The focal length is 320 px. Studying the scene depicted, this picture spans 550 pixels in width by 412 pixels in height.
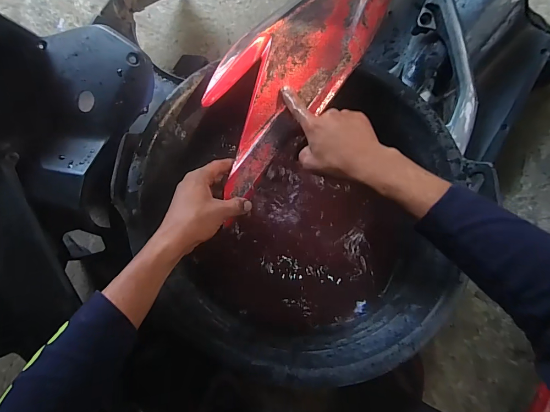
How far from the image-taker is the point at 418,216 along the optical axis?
1.124 ft

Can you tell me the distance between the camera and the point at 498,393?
0.612 metres

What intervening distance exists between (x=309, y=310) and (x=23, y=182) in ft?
1.462

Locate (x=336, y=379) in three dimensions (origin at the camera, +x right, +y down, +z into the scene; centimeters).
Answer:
(7.0, 20.1, 37.8)

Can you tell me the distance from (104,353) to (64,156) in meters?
0.253

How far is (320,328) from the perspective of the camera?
1.611 feet

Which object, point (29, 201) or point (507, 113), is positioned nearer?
point (29, 201)

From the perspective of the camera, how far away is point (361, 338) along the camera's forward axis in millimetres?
442

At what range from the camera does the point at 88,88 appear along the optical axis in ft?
1.328

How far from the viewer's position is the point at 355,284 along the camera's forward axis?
0.510 metres

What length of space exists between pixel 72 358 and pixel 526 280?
405 mm

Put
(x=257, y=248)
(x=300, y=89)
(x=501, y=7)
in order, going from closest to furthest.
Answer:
(x=300, y=89)
(x=257, y=248)
(x=501, y=7)

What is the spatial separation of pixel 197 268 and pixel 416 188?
1.081 ft

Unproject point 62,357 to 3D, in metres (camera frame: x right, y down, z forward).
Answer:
(-0.196, 0.140, 0.282)

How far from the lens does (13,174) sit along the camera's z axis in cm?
40.6

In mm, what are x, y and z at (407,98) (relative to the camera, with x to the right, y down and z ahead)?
(198, -162, 500)

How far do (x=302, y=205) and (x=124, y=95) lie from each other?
0.312 metres

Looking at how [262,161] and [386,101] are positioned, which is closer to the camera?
[262,161]

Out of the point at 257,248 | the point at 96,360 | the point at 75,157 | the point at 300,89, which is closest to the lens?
the point at 96,360

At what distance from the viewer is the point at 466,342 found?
64.3 cm

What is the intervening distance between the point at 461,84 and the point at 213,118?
1.582 ft

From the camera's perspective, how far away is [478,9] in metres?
0.643

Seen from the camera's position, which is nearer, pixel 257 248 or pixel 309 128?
pixel 309 128
